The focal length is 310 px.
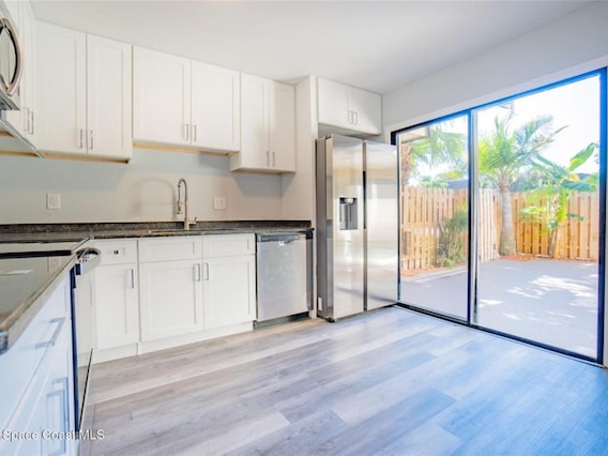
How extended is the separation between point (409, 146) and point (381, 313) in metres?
1.83

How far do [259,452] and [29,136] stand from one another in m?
2.38

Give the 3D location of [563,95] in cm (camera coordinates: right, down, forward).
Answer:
(192, -98, 229)

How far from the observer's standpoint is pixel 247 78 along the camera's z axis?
3014 millimetres

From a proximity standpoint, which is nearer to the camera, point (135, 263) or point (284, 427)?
point (284, 427)

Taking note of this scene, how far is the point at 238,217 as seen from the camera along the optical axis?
3.29 metres

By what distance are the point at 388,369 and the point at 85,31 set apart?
3.26 metres

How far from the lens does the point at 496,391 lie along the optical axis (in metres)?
1.76

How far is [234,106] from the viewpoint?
294 cm

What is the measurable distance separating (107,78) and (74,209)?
1.08 metres

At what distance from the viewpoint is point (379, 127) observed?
358 cm

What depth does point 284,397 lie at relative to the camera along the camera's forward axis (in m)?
1.71

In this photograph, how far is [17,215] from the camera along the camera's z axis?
2.33m

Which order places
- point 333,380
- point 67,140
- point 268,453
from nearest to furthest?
point 268,453
point 333,380
point 67,140

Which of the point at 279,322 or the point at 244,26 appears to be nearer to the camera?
the point at 244,26

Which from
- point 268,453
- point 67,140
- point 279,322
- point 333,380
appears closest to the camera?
point 268,453

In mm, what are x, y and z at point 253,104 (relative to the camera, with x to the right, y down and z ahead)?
(-506, -1227, 3049)

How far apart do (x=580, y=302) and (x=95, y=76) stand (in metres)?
4.02

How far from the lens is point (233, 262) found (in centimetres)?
262

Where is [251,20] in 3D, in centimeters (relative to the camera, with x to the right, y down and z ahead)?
(-39, -150, 223)

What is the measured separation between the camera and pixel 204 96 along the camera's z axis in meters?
2.78

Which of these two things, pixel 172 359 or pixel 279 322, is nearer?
pixel 172 359

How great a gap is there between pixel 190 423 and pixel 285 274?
151cm
